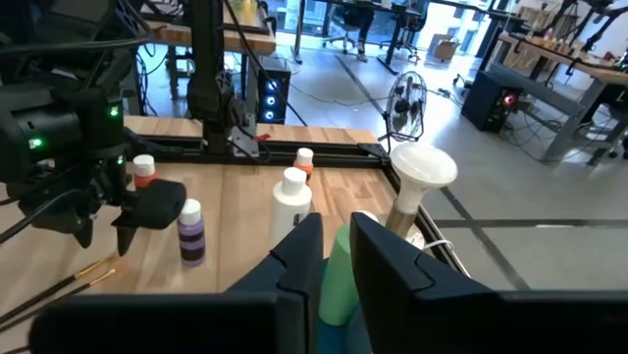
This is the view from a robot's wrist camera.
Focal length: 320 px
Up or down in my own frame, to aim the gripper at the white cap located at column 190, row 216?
Down.
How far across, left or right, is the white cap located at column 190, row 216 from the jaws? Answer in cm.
Left by 16.1 cm.
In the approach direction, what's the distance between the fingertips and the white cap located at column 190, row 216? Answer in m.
About 0.254 m.
